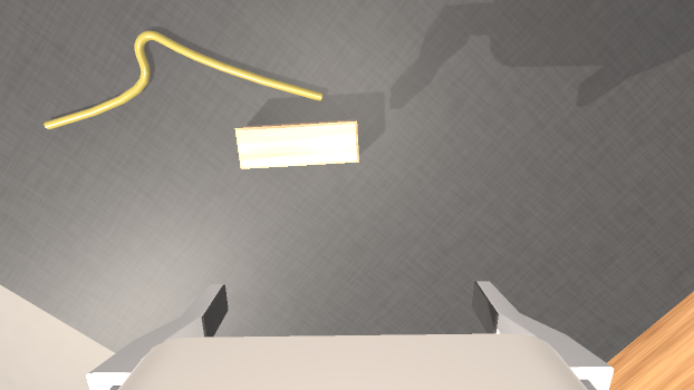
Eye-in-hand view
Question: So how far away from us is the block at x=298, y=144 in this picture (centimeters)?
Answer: 19.5 centimeters

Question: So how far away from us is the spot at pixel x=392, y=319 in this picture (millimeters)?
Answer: 252 millimeters

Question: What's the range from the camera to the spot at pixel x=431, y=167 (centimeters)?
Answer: 22.2 centimeters

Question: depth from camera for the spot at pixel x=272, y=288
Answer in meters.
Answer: 0.245 meters

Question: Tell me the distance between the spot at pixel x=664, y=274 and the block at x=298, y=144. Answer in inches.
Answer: 10.9 inches

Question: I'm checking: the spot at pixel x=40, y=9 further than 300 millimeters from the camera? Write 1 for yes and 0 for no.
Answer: 0

